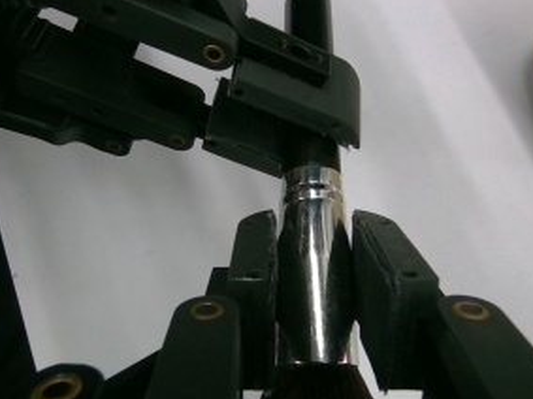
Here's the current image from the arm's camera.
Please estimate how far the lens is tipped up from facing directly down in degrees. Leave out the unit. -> 14
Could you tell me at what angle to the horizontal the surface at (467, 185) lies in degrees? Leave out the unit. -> 0
